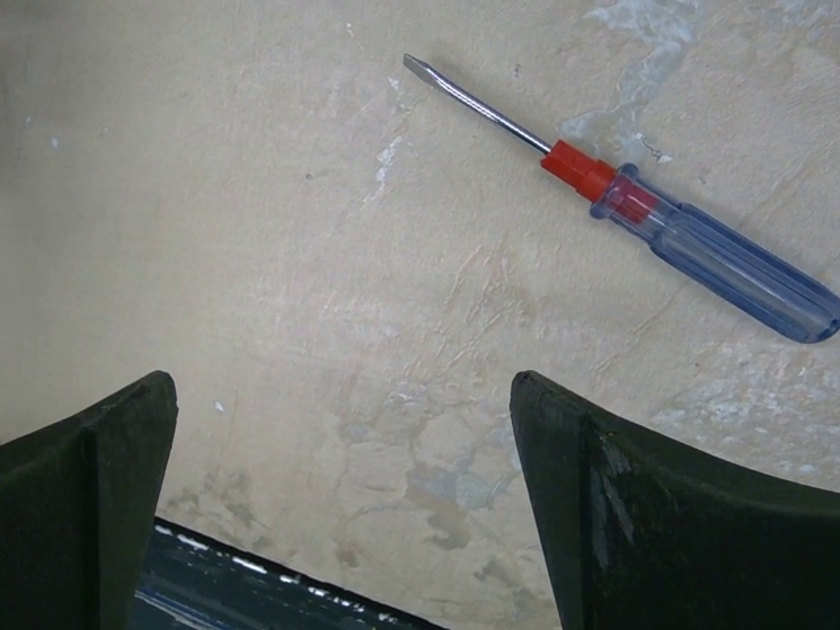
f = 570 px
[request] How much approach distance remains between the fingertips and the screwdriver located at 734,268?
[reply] Something like 1.7 in.
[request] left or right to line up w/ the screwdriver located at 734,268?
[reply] Going by the photo, right.
